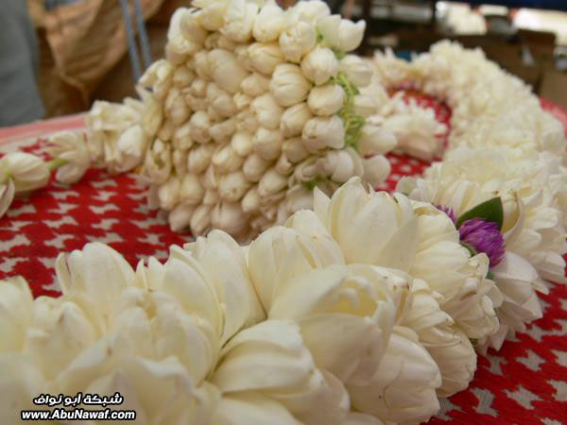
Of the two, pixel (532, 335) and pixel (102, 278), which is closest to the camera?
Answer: Pretty sure it's pixel (102, 278).
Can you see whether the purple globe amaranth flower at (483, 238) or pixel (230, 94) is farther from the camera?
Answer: It would be pixel (230, 94).
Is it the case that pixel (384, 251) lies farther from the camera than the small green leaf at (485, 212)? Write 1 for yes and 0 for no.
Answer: 0
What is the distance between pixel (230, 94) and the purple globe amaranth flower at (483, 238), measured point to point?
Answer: It's about 11 cm.
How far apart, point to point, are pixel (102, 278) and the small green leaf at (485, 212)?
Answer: The distance is about 13 cm.
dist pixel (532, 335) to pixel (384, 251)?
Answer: It's about 10 cm.
